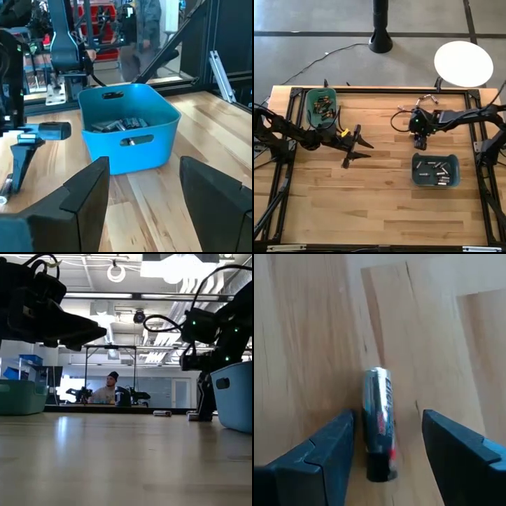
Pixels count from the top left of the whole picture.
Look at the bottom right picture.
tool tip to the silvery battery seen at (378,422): 0.9 centimeters
